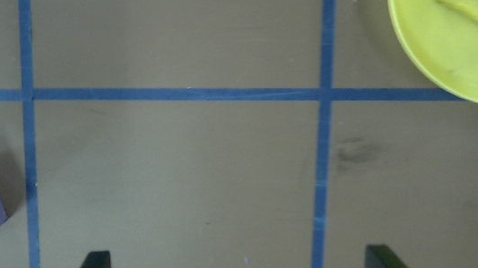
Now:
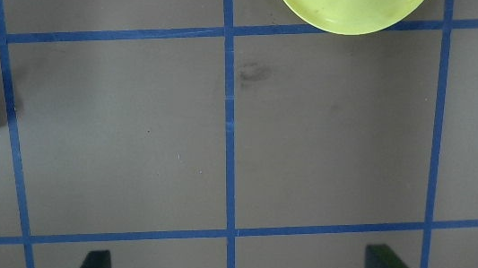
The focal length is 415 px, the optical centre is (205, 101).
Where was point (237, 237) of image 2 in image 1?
out of view
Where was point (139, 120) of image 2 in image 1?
[197, 208]
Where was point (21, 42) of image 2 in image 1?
[51, 99]
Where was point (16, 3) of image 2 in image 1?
[48, 48]
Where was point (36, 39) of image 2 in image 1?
[69, 96]
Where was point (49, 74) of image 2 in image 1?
[83, 142]
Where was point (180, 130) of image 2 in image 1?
[252, 224]
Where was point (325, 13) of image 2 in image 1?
[465, 75]
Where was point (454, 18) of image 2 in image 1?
out of view
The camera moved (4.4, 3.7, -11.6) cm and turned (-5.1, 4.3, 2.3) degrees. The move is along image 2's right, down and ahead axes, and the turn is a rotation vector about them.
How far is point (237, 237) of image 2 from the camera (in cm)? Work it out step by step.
Same point in image 1: out of view, so can't triangulate
Depth ≈ 50.4 cm
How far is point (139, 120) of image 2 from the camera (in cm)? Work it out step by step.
Same point in image 1: (197, 208)
Lens distortion: small
Corrected for the turn = (197, 208) rotated by (5.1, -4.3, -2.3) degrees = (170, 171)
Disparity in y = 171 − 120 = 51 px
Pixels from centre = 171 − 101 = 70 px
Depth = (focal length × move down − pixels from centre × move ahead) ÷ disparity = (415 × 3.7 − 70 × (-11.6)) ÷ 51 = (1535.5 − (-812)) ÷ 51 = 2347.5 ÷ 51 = 46.0 cm
